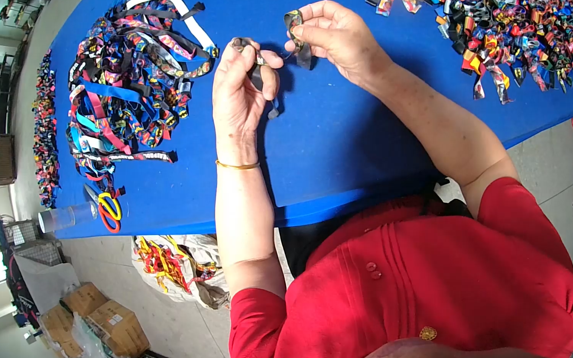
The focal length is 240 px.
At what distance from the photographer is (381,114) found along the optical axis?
32.7cm

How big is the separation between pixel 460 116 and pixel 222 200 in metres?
0.35

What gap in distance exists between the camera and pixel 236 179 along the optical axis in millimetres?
331

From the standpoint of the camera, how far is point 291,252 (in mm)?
496

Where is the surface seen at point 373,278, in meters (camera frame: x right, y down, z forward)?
(0.100, 0.117, 0.241)

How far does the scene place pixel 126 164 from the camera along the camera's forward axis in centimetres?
46.4

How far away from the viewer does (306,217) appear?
44.9 cm

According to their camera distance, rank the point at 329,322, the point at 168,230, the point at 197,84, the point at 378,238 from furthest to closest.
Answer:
the point at 168,230
the point at 197,84
the point at 378,238
the point at 329,322

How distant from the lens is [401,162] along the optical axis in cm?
35.1

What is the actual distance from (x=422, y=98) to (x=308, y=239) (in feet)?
1.13

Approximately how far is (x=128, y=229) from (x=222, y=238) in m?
0.34

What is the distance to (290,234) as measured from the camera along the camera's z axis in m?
0.49

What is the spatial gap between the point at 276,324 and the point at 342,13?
1.299ft

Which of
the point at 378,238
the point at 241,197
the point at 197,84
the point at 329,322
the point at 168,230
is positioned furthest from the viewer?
the point at 168,230

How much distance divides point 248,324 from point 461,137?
36.3 cm

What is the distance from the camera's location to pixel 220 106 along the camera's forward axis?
10.88 inches

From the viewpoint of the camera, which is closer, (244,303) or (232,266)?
(244,303)

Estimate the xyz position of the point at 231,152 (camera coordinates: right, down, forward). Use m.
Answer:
(-0.076, -0.036, 0.319)

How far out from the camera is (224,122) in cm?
29.0

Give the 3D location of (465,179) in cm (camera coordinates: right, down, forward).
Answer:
(25.8, 0.6, 26.8)

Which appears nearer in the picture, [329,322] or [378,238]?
[329,322]

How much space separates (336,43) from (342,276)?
26.6 cm
